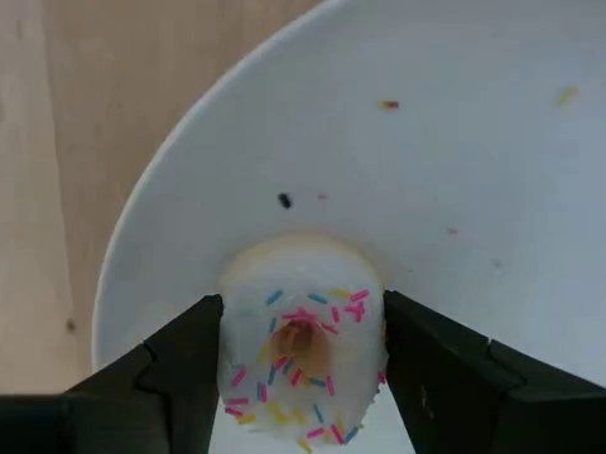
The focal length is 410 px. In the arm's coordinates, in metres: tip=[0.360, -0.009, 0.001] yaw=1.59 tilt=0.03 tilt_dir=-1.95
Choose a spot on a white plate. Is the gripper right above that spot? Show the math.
White plate: pixel (476, 182)
Going straight down, the gripper lands at: (297, 302)
Offset right in the picture ≈ 0.045 m
Offset up in the picture ≈ 0.032 m
Picture right, in the arm's axes = (cos(yaw), sin(yaw)) = (cos(1.59), sin(1.59)) = (-0.019, 1.000)
Picture up, in the arm's axes = (-sin(yaw), cos(yaw)) = (-1.000, -0.019)
Move = offset right * picture right + offset up * picture up = 0.045 * (-0.019, 1.000) + 0.032 * (-1.000, -0.019) = (-0.033, 0.044) m
New position = tip + move = (0.360, -0.009) + (-0.033, 0.044) = (0.327, 0.035) m
Distance to move = sqrt((-0.033)^2 + 0.044^2) = 0.055 m
Lined up (within 0.02 m)? 0.055 >= 0.02, so no
